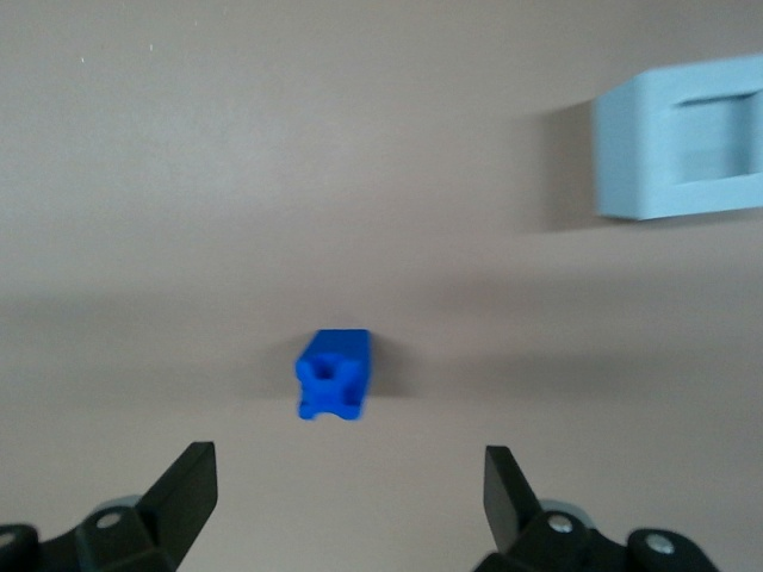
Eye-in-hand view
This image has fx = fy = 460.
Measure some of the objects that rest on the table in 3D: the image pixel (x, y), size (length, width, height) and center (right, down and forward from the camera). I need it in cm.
- blue plastic block: [333, 372], [4.9, 4.6, 8.8], [-3.3, 6.3, 35.9] cm

